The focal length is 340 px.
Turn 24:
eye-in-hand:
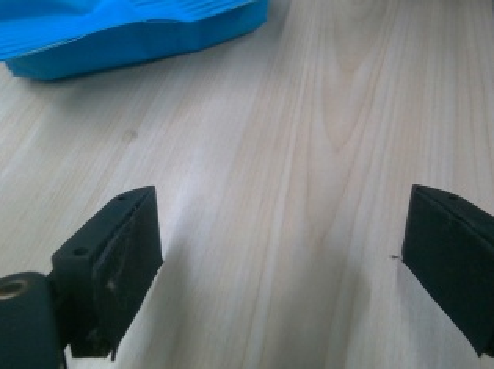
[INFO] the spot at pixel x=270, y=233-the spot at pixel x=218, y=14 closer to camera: spot at pixel x=270, y=233
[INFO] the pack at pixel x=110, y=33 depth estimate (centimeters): 13.3
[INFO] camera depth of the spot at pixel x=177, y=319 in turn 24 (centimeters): 10.6
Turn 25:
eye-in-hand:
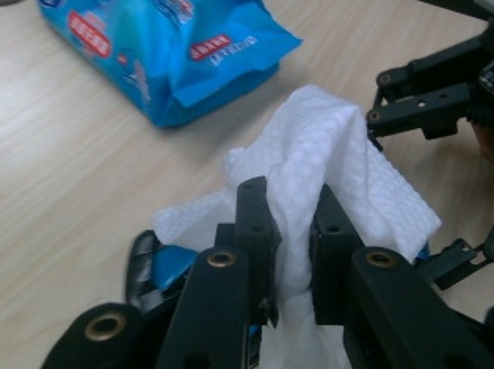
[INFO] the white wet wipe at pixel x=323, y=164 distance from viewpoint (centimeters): 9.3
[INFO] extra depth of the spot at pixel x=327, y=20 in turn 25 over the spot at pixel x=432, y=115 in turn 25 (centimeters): 15.9
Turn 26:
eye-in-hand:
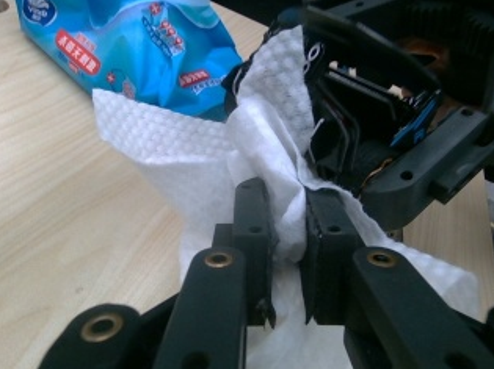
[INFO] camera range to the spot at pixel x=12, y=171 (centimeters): 20.7
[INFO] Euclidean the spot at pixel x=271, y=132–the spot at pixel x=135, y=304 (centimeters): 12.3
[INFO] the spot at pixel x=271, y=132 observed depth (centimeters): 10.0
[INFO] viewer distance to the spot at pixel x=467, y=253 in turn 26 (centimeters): 26.4
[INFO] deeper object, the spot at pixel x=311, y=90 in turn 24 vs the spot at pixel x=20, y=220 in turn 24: spot at pixel x=311, y=90 in turn 24
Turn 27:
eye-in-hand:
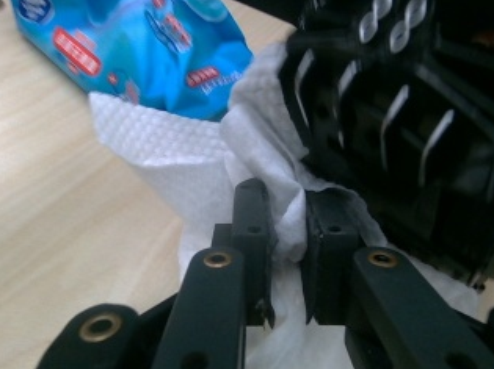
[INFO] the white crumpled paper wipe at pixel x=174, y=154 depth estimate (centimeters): 12.3
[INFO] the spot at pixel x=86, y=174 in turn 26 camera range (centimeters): 22.0
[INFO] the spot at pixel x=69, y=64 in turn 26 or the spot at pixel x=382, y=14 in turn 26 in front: spot at pixel x=382, y=14 in turn 26
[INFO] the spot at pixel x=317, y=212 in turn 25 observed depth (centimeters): 8.6
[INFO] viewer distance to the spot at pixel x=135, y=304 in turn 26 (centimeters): 17.2
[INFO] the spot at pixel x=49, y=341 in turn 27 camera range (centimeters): 14.4
